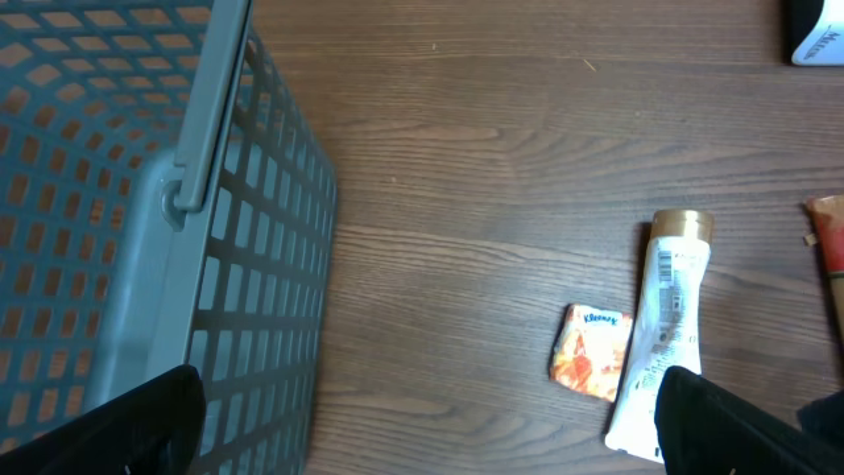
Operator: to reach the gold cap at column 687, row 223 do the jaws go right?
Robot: yep
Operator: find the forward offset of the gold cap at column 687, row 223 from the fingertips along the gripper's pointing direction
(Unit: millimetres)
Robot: 256 mm
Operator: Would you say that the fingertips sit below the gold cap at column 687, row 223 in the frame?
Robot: yep
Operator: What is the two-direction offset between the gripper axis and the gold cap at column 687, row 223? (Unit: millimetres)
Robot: right: 221 mm and down: 73 mm
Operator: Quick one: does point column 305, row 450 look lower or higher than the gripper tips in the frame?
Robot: lower
